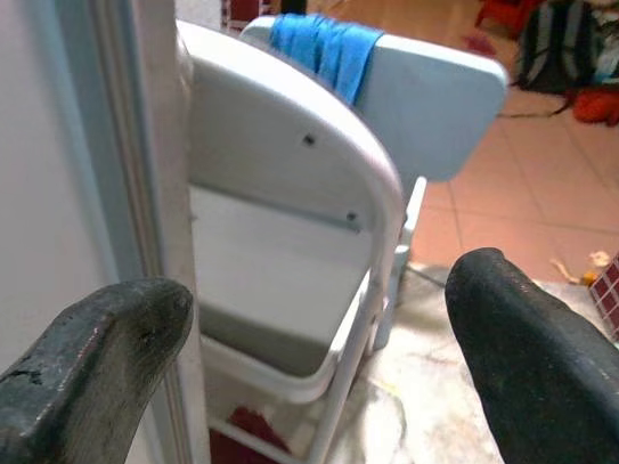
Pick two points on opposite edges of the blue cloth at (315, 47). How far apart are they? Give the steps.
Actual size: about 13.1 cm
Edge pixels: (271, 30), (365, 68)
Apparent size = sqrt((365 - 271)^2 + (68 - 30)^2) = 101 px
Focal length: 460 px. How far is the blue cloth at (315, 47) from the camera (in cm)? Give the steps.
Depth = focal length * actual size / apparent size = 460 * 13.1 / 101 = 59.7 cm
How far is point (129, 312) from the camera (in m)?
0.077
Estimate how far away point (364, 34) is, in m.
0.541
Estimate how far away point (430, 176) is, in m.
0.650
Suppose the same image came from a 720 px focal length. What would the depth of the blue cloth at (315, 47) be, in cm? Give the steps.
Depth = focal length * actual size / apparent size = 720 * 13.1 / 101 = 93.4 cm
